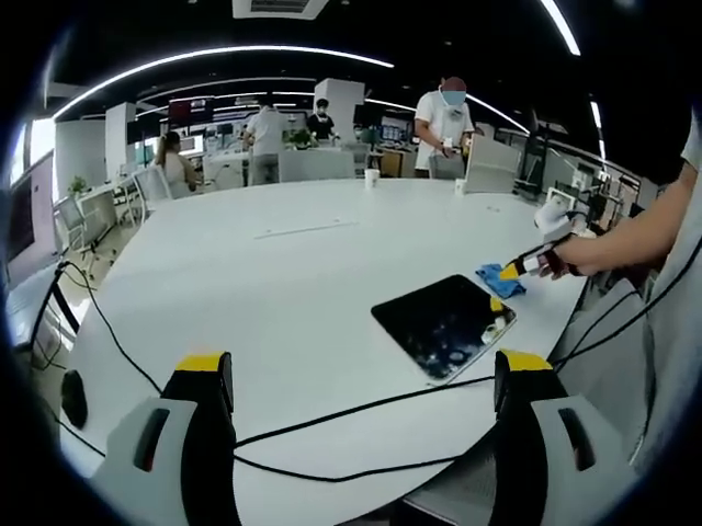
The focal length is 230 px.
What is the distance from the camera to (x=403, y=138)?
16.490ft

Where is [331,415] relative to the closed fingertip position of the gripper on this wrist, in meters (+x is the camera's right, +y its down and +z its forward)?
(-0.032, 0.117, 0.086)

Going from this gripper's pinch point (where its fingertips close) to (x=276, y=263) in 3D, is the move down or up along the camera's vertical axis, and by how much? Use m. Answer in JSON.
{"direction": "up", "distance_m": 0.046}

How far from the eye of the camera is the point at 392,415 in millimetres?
214

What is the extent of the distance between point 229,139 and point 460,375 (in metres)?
4.981

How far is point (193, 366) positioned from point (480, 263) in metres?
0.584

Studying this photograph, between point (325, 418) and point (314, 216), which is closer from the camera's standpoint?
point (325, 418)

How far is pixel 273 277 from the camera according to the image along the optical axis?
42.1 centimetres

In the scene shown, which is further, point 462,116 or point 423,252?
point 462,116

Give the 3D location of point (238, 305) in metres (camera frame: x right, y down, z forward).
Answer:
(-0.208, 0.073, 0.344)

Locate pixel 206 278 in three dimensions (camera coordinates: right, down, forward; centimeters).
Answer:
(-31.8, 3.6, 39.4)

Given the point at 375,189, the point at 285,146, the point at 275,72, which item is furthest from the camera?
the point at 275,72

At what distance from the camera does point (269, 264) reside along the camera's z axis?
1.506 ft

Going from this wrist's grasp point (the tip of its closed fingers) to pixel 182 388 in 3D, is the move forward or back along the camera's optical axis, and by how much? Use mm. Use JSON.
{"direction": "back", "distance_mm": 64}

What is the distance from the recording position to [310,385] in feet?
0.793

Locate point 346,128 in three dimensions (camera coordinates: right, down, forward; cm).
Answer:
(-35.1, -270.7, 418.9)

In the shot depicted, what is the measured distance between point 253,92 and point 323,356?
18.880 ft

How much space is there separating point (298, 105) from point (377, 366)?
5.812 metres

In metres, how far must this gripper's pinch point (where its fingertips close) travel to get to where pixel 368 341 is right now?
0.195

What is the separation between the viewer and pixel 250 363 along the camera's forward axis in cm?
25.5

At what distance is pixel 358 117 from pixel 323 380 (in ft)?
14.441

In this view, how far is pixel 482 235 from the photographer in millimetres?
699

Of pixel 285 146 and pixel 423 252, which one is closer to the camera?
pixel 423 252

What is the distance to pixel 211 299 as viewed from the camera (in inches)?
13.60

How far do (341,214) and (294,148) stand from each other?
8.824 feet

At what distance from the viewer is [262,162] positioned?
83.47 inches

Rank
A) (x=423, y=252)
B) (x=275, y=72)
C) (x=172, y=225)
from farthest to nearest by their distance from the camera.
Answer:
(x=275, y=72) → (x=172, y=225) → (x=423, y=252)
